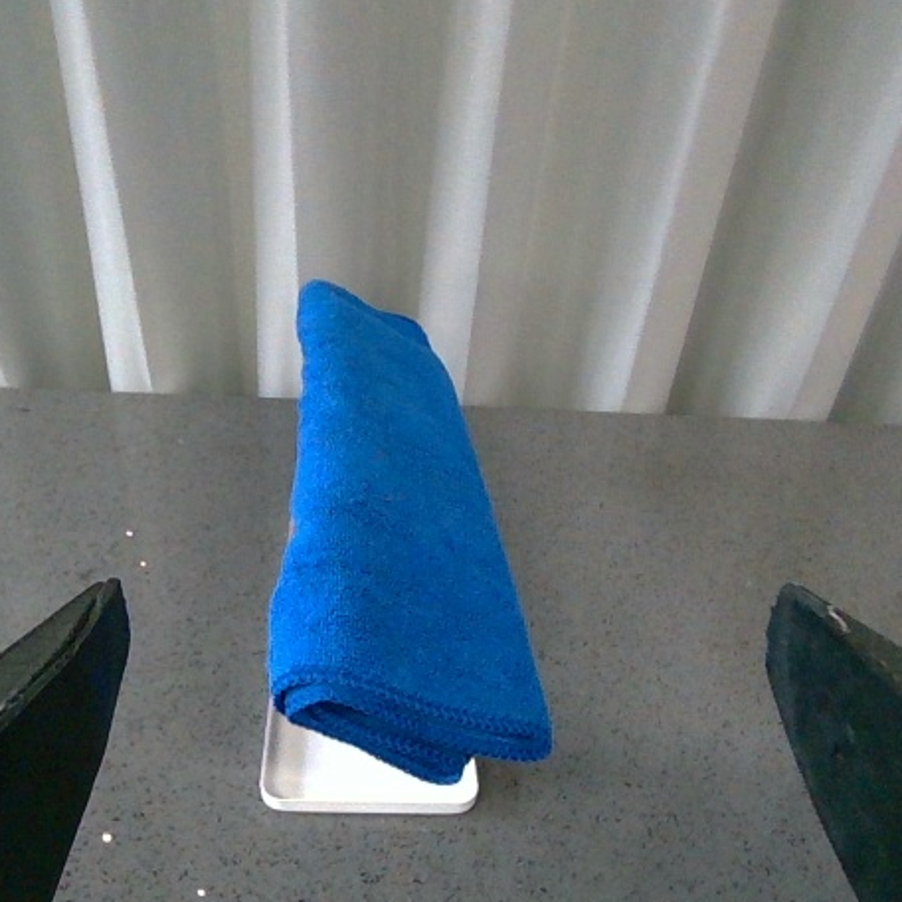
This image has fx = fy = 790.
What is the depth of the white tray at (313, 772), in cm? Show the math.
Real size ~ 10.4 cm
Edges: (263, 754), (467, 810)
Apparent size = sqrt((467 - 263)**2 + (810 - 754)**2) = 212 px
Depth = focal length * real size / apparent size = 790 * 10.4 / 212 = 38.8 cm
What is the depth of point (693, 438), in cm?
70.4
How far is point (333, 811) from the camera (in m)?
0.371
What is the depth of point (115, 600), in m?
0.098
